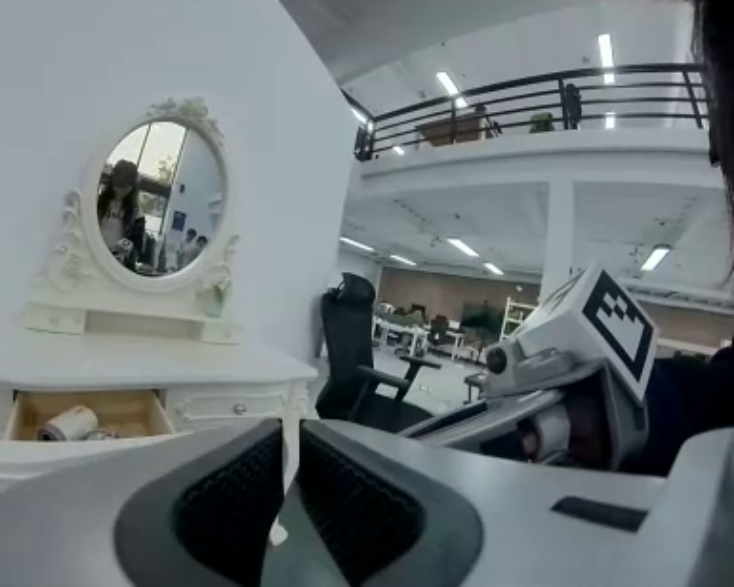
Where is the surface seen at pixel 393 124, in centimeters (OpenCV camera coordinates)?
(47.1, -246.7, 390.6)

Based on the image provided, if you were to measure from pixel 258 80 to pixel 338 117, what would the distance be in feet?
1.708

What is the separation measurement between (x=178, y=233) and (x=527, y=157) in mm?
3269

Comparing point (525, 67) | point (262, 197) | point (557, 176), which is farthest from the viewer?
point (525, 67)

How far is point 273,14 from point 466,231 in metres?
4.765

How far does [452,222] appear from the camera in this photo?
16.061 ft

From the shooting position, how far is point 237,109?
3.021ft

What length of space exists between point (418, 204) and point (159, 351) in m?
4.274

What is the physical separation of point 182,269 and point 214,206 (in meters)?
0.272

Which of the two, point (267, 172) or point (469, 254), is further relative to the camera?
point (469, 254)

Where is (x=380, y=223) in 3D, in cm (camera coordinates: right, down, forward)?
(26.5, -127.4, 524.2)

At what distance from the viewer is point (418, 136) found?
12.657ft

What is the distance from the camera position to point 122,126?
0.605 m

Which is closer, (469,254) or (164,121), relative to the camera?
(164,121)

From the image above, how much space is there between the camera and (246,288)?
108.6 centimetres

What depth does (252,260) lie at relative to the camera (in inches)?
42.90

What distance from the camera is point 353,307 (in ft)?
5.188

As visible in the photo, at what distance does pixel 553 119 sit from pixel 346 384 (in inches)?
142.72

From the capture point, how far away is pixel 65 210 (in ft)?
1.744

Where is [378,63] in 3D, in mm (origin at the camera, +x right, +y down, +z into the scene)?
(309, -3324, 3539)

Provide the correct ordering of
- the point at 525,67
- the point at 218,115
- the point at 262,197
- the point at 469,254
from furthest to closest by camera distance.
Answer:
the point at 469,254, the point at 525,67, the point at 262,197, the point at 218,115

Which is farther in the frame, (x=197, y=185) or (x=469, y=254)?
(x=469, y=254)

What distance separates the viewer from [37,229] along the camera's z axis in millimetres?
480
